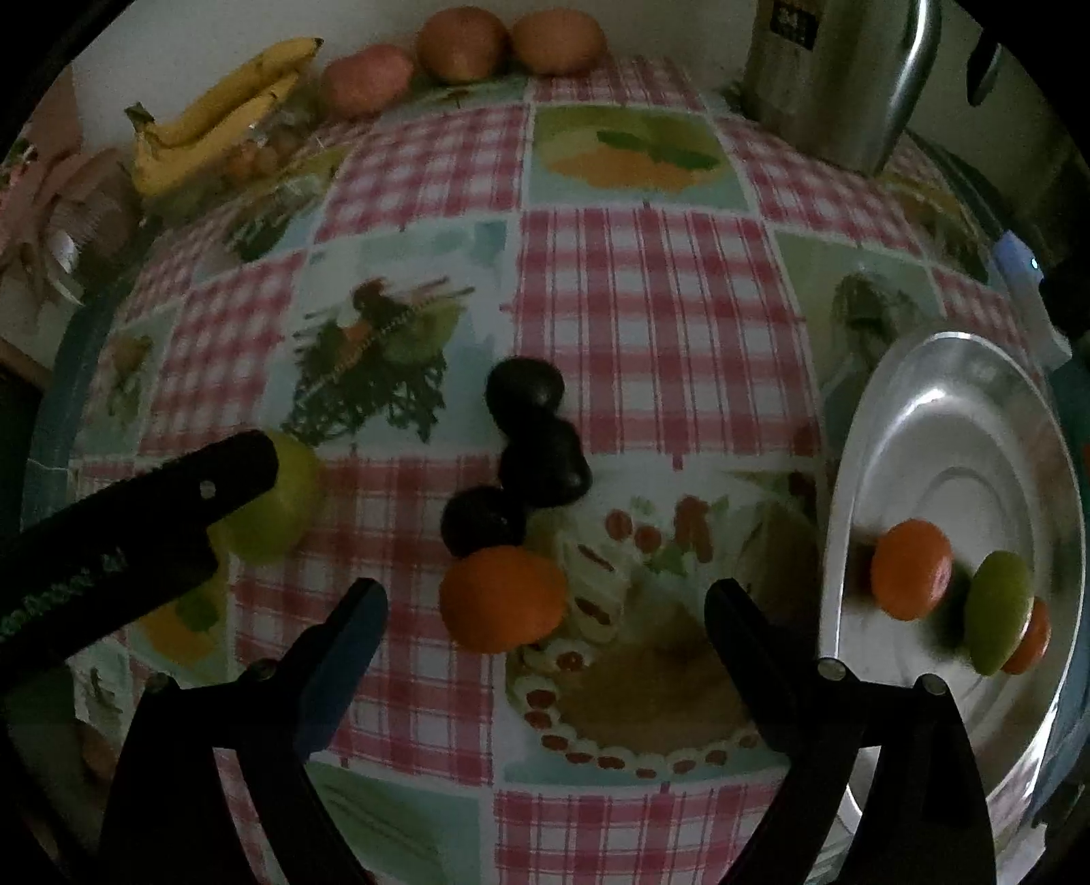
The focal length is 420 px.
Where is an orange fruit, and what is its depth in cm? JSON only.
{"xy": [501, 597], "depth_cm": 10.5}
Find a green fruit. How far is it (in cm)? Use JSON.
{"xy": [266, 527], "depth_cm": 12.2}
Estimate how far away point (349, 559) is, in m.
0.14
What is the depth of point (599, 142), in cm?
18.6
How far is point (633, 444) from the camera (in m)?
0.14
